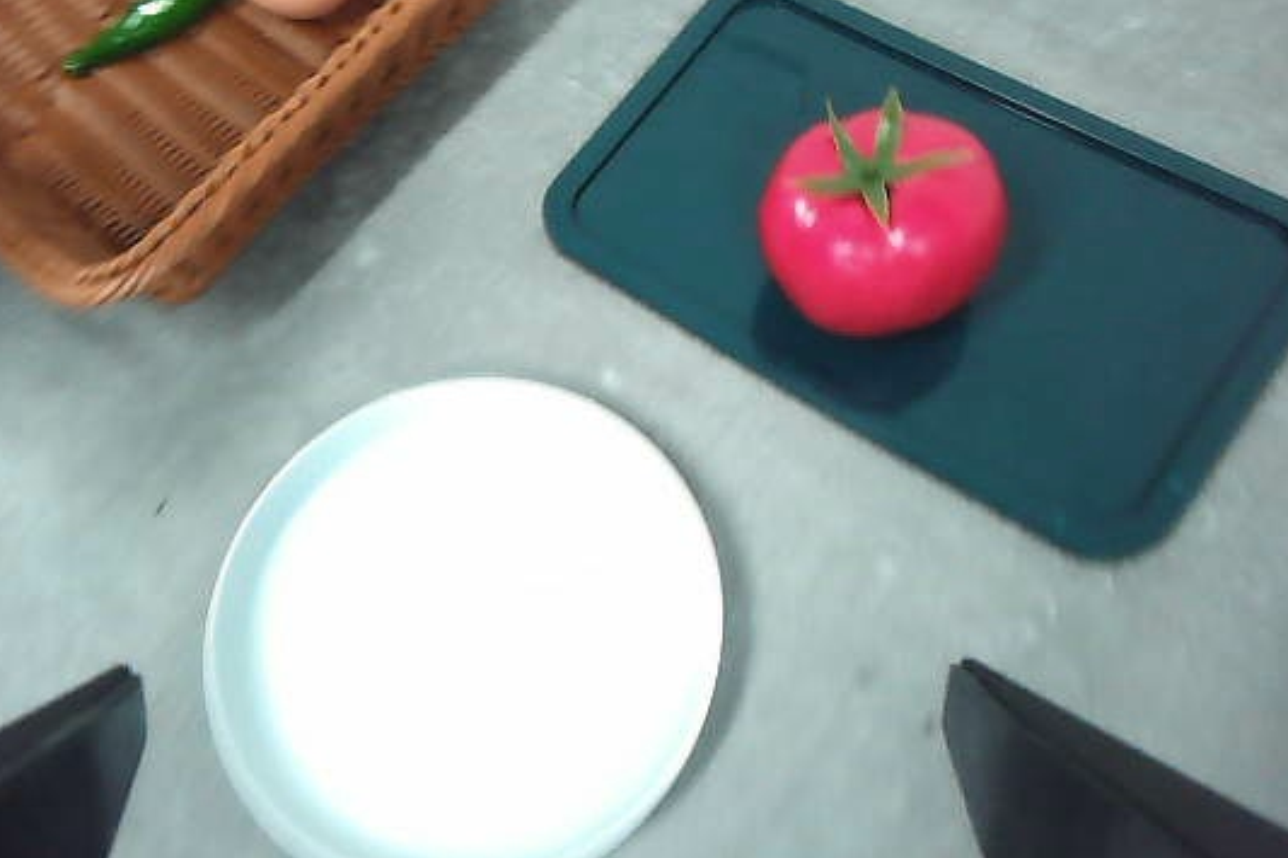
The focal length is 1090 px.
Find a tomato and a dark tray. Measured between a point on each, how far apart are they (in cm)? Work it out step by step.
Tomato: pixel (883, 218), depth ~ 36.3 cm
Dark tray: pixel (1105, 380), depth ~ 39.5 cm
Offset across the image ~ 10.4 cm
Depth offset = 39.5 - 36.3 = 3.2 cm
Total distance = sqrt(offset across the image**2 + depth offset**2) = sqrt(10.4**2 + 3.2**2) = 10.9 cm
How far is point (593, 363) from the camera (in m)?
0.437
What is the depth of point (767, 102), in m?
0.468
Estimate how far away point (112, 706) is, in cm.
11.6
